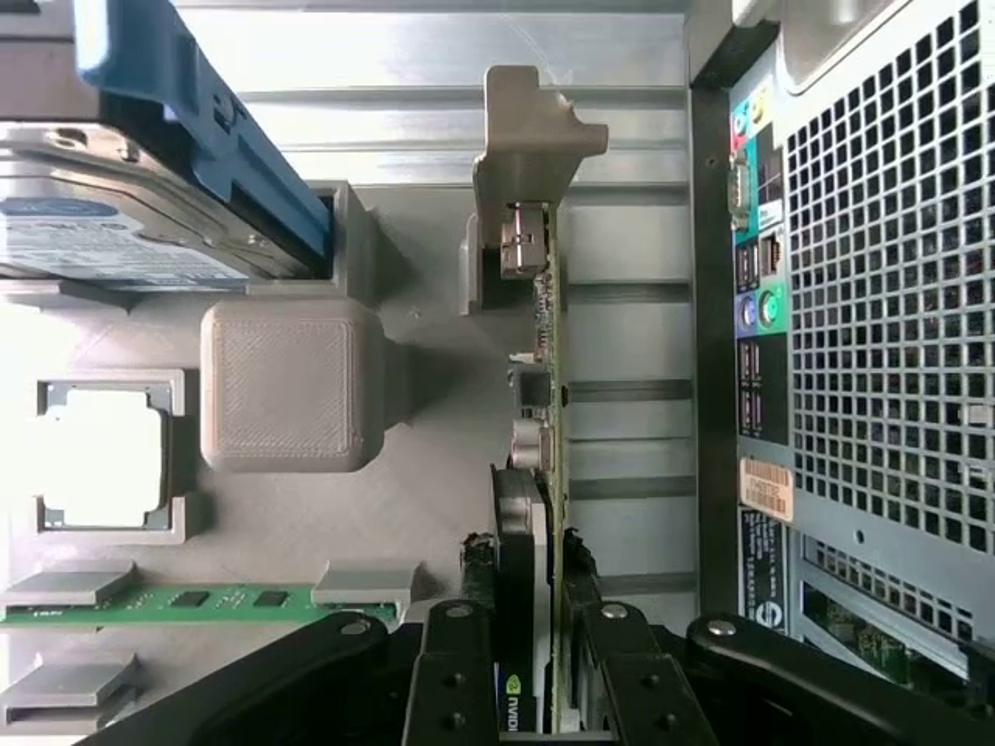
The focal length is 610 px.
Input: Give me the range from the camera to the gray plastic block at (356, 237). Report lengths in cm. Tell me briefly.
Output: In this image, the depth of the gray plastic block at (356, 237) is roughly 21.5 cm.
